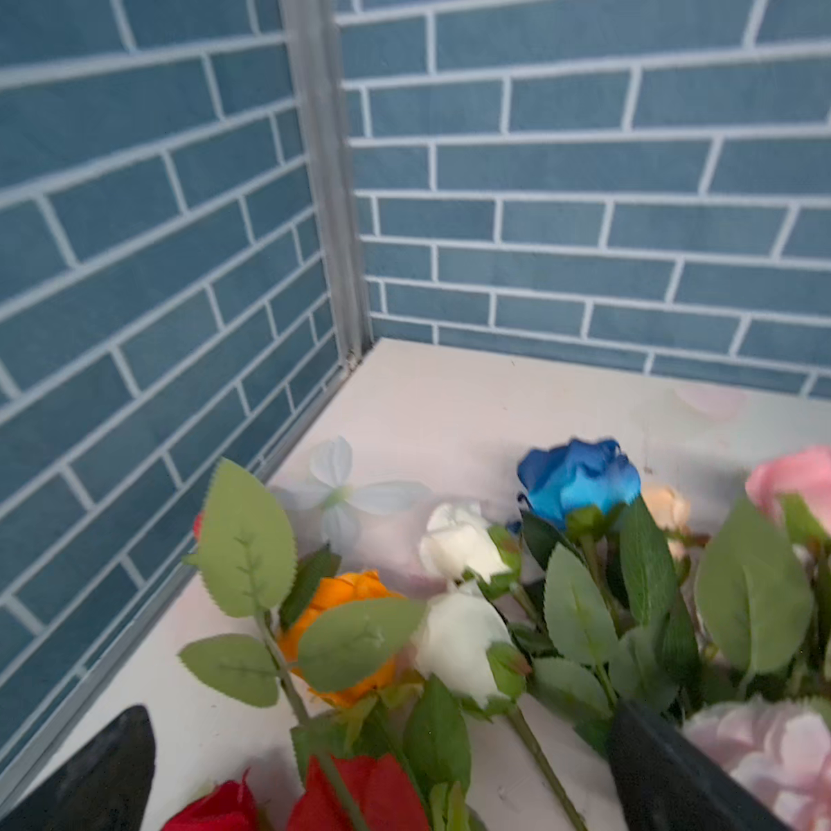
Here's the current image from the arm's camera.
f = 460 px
Decreasing the gripper's distance from the pink bloom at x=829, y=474 requires a lateral move to the right.
To reach the red rose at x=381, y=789, the pink bloom would have to move horizontally in the image, toward the left.
the on-screen vertical direction for getting the pink bloom to the red rose is down
